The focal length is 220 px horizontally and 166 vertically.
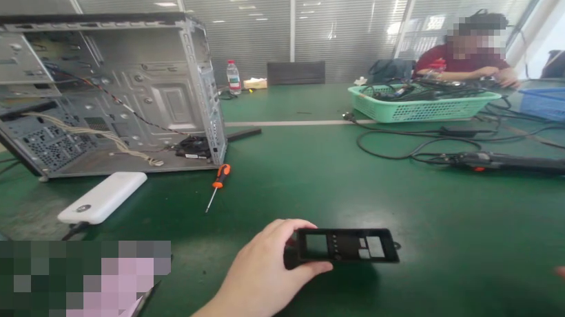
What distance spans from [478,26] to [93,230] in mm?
2190

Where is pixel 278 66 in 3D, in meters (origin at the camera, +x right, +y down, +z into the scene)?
(-0.041, -0.989, 1.719)

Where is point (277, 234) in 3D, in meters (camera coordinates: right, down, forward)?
(-0.007, 0.110, 0.243)

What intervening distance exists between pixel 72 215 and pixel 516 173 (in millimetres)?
792

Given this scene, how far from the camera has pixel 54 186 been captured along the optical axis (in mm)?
453

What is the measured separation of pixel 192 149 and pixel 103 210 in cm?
22.3

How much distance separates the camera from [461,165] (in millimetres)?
473

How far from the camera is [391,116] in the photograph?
2.327 feet

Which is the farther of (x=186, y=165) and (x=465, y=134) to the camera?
(x=465, y=134)

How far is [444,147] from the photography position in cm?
57.2

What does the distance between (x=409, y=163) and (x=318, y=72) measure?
5.115 feet

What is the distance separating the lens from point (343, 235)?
292mm

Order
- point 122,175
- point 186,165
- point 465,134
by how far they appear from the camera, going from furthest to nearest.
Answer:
1. point 465,134
2. point 186,165
3. point 122,175

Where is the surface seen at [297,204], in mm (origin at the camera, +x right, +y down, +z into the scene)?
(24, 101, 378)

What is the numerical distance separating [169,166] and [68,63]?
0.355 meters

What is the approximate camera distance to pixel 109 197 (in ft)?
1.229

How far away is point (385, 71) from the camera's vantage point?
1.196m

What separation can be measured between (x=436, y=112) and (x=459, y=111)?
0.269ft

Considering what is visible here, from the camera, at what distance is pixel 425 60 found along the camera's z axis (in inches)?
59.33

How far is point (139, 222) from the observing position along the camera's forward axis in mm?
346

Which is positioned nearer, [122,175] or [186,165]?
[122,175]

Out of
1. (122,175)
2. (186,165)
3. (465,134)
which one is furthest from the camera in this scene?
(465,134)
